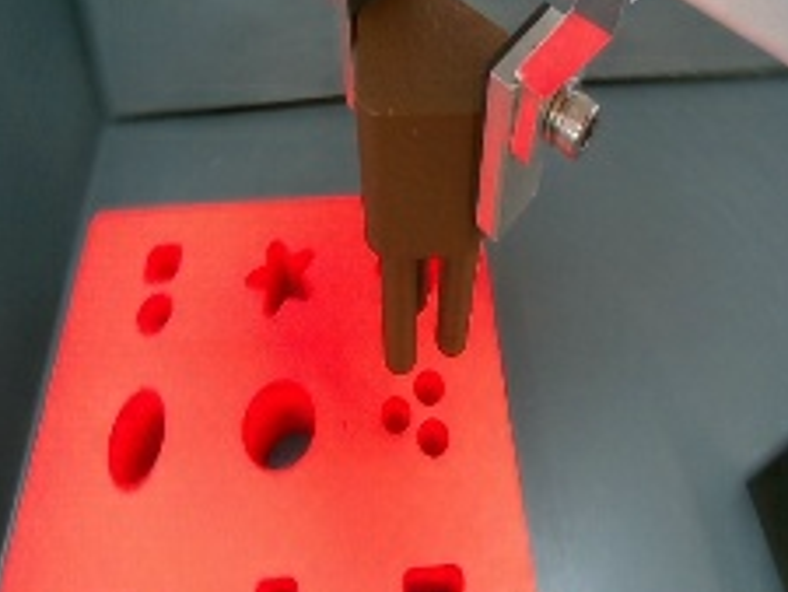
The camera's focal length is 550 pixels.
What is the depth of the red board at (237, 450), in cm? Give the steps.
Physical size ≈ 22.6 cm
Opposite edges: (36, 450), (513, 450)
Size in pixels = 513 − 36 = 477 px
Distance from the camera = focal length × physical size ÷ size in pixels = 550 × 22.6 ÷ 477 = 26.1 cm
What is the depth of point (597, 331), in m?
0.349
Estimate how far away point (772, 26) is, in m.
0.064
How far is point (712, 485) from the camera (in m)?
0.305
